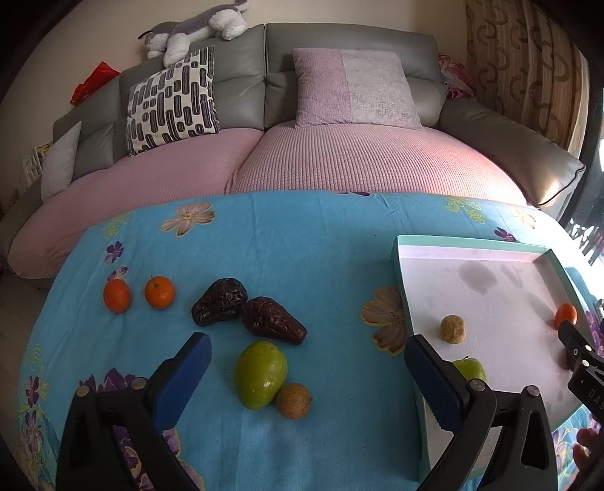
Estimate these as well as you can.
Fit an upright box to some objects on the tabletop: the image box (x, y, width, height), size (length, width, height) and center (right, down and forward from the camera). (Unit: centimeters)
- green mango: [234, 340, 54, 70]; [4.7, 3.3, 2.8]; [-3.0, 9.4, 14.4] cm
- dark brown dried fruit: [191, 278, 56, 49]; [5.5, 2.9, 2.4]; [-7.4, 5.2, 19.3] cm

